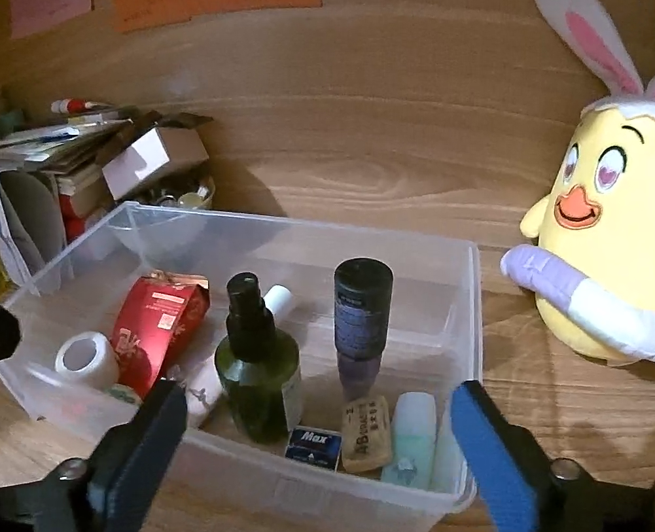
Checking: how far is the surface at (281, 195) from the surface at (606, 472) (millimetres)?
~349 mm
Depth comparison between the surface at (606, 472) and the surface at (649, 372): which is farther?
the surface at (649, 372)
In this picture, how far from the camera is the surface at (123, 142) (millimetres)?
~302 mm
